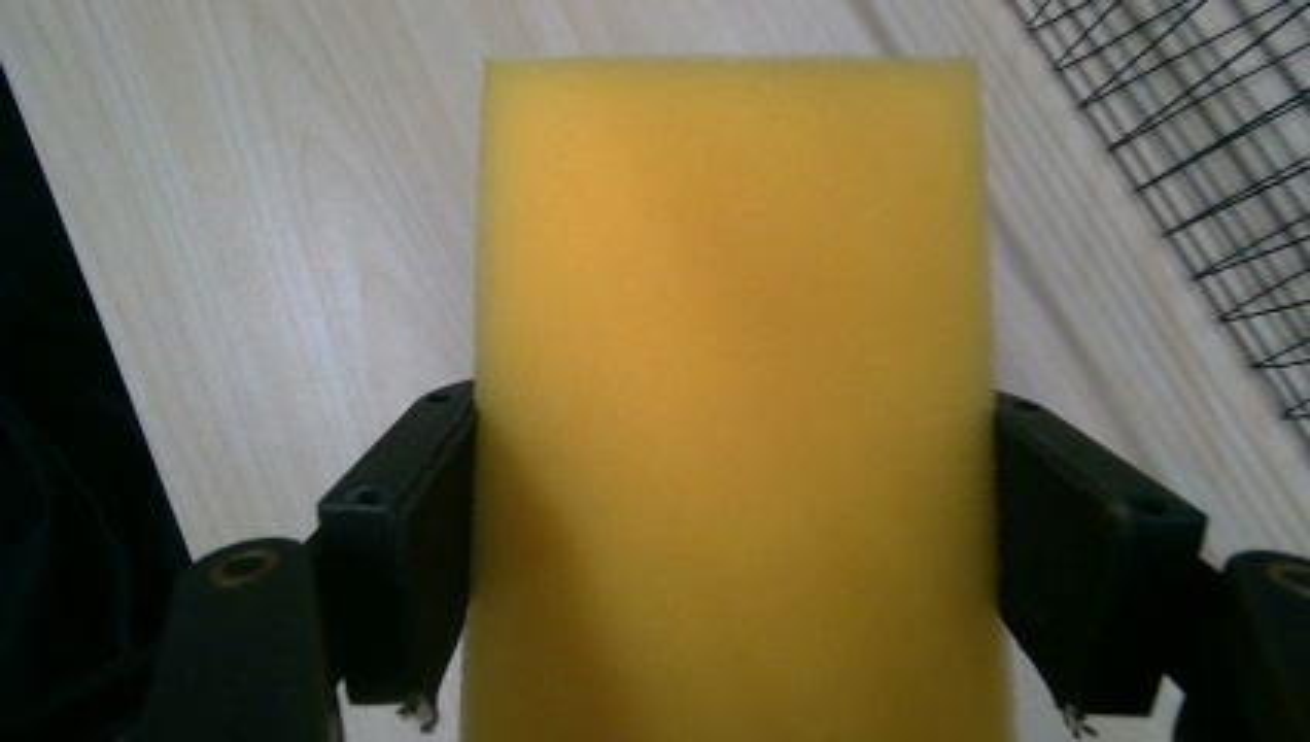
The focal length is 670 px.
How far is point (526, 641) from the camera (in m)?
0.084
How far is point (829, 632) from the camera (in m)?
0.082
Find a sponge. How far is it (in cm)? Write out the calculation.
Position in the image: (727, 403)
Endpoints: (480, 400), (990, 400)
Size in pixels = 990 - 480 = 510 px
Actual size: about 6.6 cm
Distance from the camera = focal length * actual size / size in pixels = 670 * 6.6 / 510 = 8.7 cm
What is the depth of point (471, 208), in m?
0.180
